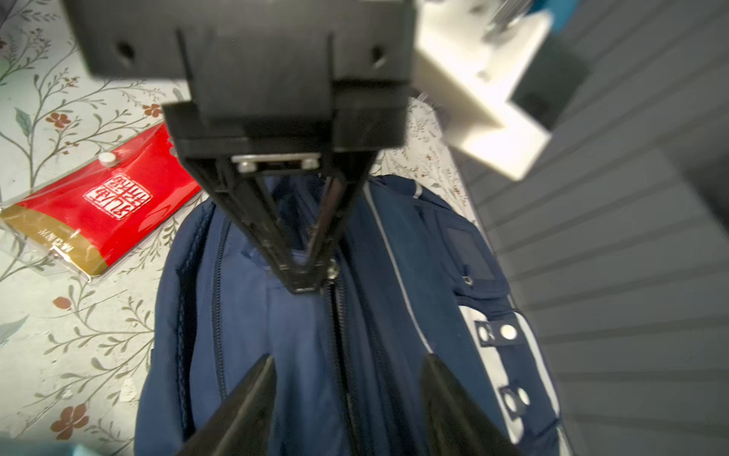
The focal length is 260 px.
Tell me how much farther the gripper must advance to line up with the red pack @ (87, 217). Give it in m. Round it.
approx. 0.13m
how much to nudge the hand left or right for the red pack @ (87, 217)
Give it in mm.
left 231mm
